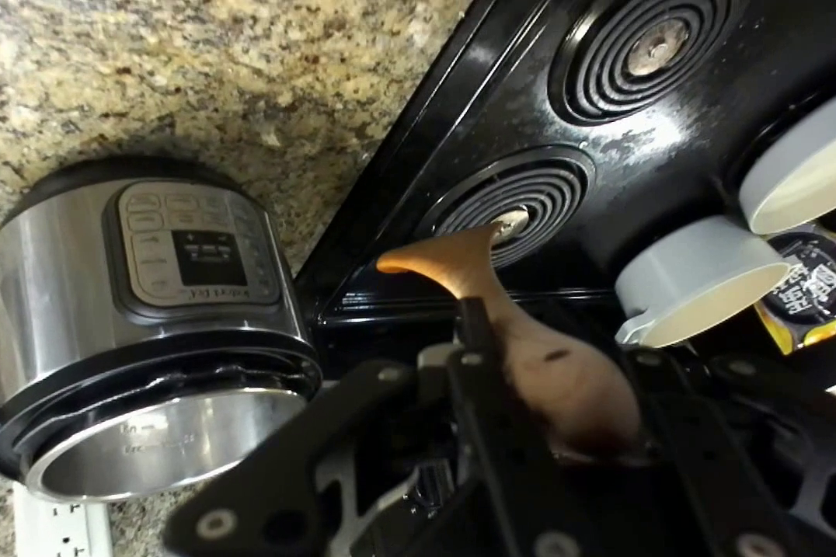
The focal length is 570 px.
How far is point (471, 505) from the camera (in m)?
0.09
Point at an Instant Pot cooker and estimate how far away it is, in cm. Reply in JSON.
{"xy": [137, 311], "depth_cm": 36.0}
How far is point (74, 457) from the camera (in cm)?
43.5
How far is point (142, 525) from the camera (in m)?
0.55
